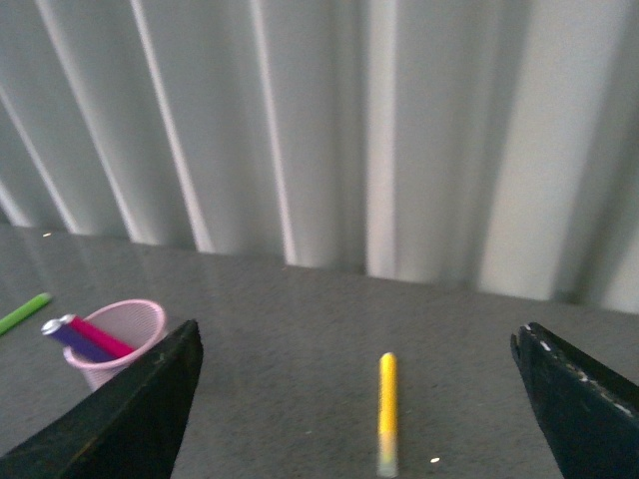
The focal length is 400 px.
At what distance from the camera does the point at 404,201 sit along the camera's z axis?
1.679ft

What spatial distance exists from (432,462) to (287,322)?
0.799 ft

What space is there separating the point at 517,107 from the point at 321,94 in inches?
8.95

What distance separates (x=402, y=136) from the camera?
46.1 centimetres

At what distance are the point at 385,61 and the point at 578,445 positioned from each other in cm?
42.2

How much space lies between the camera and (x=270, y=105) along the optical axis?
0.487 metres

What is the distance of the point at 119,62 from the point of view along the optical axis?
564mm

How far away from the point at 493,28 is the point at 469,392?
1.262ft

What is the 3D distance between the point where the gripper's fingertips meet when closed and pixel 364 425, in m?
0.332

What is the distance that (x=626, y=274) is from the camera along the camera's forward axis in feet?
1.654

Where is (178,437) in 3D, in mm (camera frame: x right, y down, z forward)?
(-32, 43, 88)

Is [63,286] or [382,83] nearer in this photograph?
[382,83]

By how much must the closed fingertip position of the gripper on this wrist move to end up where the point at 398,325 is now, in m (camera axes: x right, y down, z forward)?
(0.093, 0.081, 0.408)

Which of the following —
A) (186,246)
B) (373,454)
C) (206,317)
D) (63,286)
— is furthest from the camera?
(186,246)

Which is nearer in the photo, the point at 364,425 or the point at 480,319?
the point at 364,425

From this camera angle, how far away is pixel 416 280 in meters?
0.589

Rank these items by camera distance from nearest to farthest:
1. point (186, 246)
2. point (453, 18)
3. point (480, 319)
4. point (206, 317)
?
point (453, 18) → point (480, 319) → point (206, 317) → point (186, 246)

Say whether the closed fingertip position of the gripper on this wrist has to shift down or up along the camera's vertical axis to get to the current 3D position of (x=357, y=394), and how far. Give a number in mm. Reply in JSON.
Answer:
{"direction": "down", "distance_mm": 137}

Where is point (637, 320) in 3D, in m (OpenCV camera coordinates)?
(0.394, 0.095, 0.487)

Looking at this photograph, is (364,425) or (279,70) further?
(279,70)

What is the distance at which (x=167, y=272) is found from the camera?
0.643m

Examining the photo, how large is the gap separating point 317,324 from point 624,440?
0.462 m

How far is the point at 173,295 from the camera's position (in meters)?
0.591

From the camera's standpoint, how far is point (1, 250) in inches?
29.09

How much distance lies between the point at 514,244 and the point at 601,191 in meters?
0.120

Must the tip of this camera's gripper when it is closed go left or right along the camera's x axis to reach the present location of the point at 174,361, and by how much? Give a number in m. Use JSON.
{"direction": "left", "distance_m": 0.039}

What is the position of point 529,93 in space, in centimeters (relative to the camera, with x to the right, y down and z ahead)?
(22.4, -16.2, 42.1)
